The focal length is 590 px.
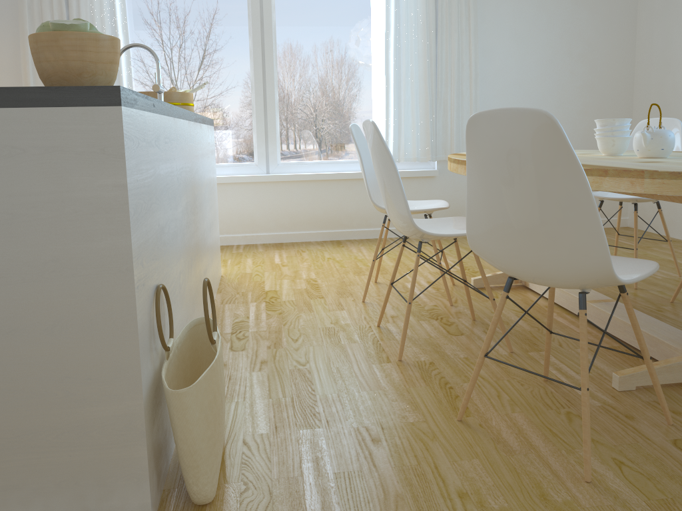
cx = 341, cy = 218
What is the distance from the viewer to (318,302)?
9.85 feet

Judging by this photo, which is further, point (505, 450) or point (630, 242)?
point (630, 242)

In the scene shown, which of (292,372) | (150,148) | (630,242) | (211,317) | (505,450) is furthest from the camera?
(630,242)

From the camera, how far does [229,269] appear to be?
3.79 metres

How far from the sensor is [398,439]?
1.64m

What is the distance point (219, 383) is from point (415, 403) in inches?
27.8

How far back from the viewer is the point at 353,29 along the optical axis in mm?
4645

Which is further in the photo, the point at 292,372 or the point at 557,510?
the point at 292,372

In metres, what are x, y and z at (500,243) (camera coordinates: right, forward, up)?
(0.42, 1.57, -0.07)

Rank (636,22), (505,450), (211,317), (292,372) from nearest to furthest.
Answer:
(505,450)
(292,372)
(211,317)
(636,22)

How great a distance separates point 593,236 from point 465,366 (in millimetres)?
930

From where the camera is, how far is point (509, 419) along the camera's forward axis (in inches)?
68.5

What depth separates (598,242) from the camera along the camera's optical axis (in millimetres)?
1366

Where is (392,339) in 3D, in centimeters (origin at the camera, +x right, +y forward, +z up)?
(21, 244, -50)

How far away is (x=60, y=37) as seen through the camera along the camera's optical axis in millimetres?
1336

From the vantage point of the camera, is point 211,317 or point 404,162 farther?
point 404,162

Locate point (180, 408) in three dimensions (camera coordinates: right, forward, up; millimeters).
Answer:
(-341, 1251, -405)

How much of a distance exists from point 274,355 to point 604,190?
1.32 meters

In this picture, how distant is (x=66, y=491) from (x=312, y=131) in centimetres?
370

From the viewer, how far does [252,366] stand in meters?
2.18

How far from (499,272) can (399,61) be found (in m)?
2.09

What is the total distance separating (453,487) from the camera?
141 cm

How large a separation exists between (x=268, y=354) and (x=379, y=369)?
1.50ft
